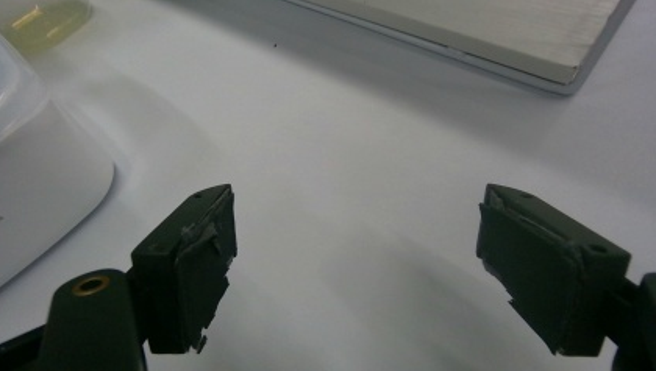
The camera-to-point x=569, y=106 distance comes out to 15.8 centimetres.
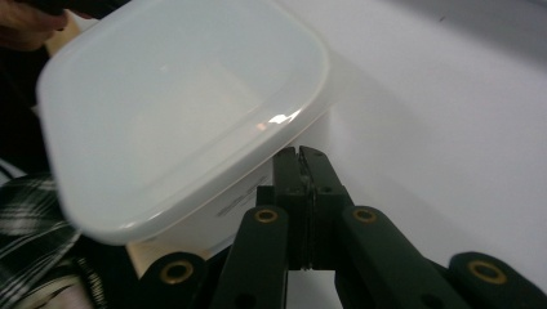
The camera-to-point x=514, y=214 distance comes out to 12.2 centimetres.
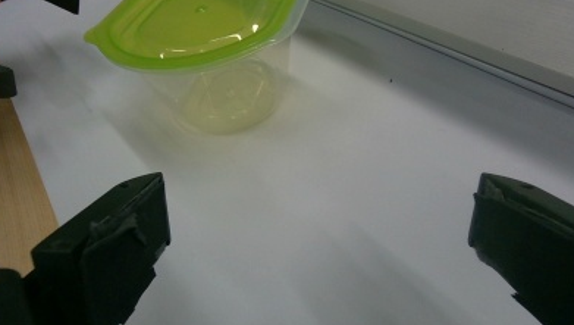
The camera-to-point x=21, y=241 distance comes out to 17.1 centimetres.
